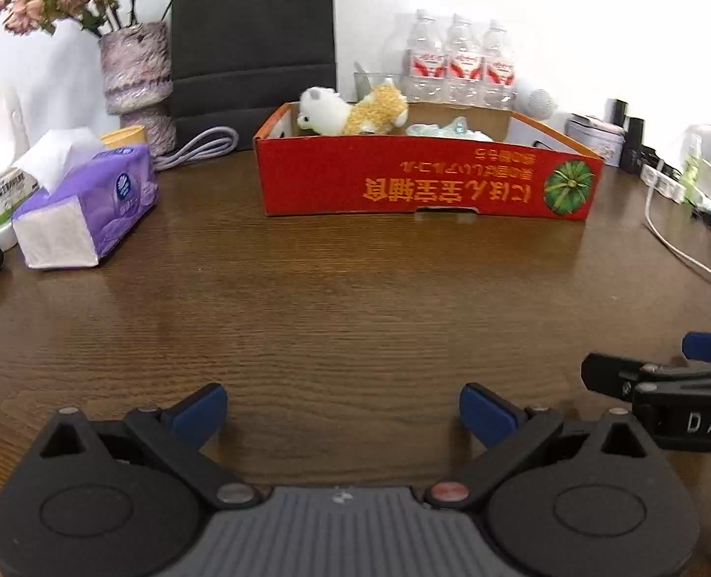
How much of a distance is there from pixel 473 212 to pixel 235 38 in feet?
1.388

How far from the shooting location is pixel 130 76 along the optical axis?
42.6 centimetres

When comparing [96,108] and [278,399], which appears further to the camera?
[96,108]

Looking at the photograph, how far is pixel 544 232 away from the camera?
302 mm

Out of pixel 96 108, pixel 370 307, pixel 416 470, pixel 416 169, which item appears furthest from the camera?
pixel 96 108

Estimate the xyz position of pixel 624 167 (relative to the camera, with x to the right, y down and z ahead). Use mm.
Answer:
(531, -240, 548)

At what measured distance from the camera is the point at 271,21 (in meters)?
0.415

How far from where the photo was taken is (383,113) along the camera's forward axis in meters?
0.415

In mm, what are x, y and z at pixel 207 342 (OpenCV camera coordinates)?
(-83, 30, 192)

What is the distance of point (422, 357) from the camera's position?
185 mm

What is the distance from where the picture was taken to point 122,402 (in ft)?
0.506

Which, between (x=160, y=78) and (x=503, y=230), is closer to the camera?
(x=503, y=230)

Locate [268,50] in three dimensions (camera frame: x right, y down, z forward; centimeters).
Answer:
(-12.3, -34.7, 44.0)

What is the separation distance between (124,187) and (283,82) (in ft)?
0.980

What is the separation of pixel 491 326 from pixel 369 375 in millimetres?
82

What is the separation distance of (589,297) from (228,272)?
26.1cm

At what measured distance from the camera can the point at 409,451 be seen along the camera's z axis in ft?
0.468

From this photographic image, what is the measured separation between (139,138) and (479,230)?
0.410 m

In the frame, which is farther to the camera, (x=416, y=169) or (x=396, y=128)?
(x=396, y=128)

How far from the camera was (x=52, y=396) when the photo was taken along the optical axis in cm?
15.0

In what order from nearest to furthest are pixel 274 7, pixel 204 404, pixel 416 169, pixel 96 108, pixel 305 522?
pixel 305 522 < pixel 204 404 < pixel 416 169 < pixel 274 7 < pixel 96 108

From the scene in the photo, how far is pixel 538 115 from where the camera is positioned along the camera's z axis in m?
0.535

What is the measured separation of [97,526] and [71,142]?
346 mm
